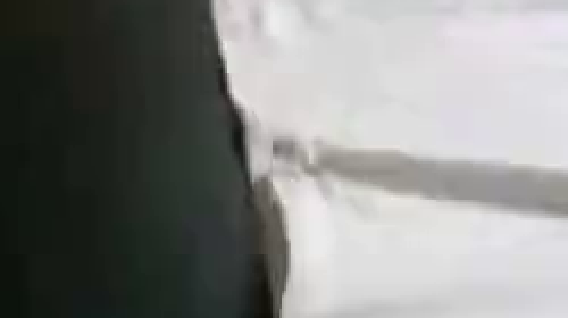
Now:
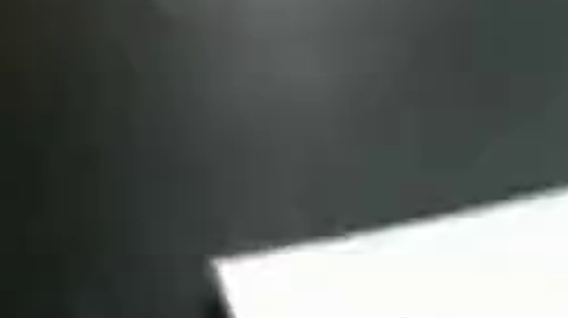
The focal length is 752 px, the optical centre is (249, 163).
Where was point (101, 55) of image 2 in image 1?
[108, 8]
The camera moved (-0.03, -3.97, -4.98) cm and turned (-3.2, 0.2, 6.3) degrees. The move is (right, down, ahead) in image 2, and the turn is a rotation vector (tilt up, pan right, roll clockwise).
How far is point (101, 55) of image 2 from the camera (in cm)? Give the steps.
Same point in image 1: (108, 8)
Lens distortion: small
With the camera's turn undone = (108, 8) rotated by (3.2, -0.2, -6.3) degrees = (85, -19)
Shift in y = -19 − 55 = -74 px
Pixels from centre = -19 − 163 = -182 px
Depth = (focal length × move down − pixels from centre × move ahead) ÷ shift = (752 × (-3.97) − (-182) × (-4.98)) ÷ (-74) = (-2985.44 − 906.36) ÷ (-74) = -3891.8 ÷ (-74) = 52.6 cm
